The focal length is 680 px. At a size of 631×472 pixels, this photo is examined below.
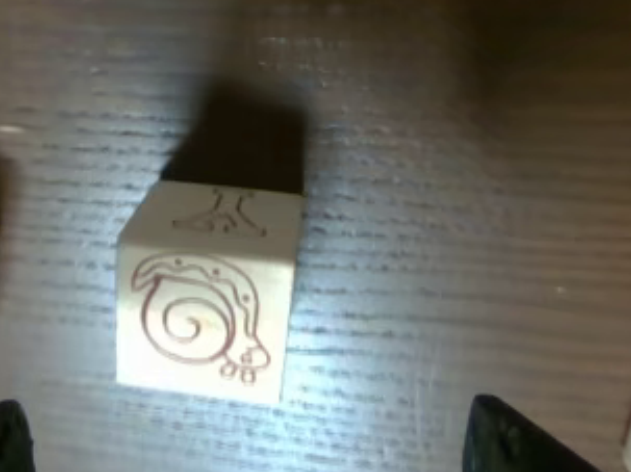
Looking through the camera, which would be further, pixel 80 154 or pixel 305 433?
pixel 305 433

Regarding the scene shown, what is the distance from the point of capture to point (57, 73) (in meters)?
0.13

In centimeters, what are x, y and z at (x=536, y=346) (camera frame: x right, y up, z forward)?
(4.6, -2.3, 14.9)

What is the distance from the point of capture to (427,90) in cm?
12.8

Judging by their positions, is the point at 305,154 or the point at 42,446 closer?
the point at 305,154

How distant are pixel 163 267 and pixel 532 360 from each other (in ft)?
0.28

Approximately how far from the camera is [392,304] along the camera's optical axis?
14.6cm

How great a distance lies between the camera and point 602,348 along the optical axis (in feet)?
0.49

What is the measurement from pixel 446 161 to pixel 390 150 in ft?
0.04

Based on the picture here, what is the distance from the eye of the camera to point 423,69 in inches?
5.00

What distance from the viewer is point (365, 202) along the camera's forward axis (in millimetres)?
137

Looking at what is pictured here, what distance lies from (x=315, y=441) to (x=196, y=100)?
8.4cm

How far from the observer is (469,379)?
153 mm

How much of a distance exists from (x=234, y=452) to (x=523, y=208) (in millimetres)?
87

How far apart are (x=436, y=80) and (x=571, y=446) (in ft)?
0.29

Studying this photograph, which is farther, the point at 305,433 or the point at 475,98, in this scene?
the point at 305,433

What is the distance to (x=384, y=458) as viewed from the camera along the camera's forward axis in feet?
0.53

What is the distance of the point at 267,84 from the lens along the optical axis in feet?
0.42

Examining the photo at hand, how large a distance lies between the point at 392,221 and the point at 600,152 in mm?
40

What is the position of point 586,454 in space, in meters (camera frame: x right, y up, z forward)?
(0.059, -0.048, 0.160)

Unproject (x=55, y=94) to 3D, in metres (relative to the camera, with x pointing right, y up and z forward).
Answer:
(-0.052, 0.028, 0.130)
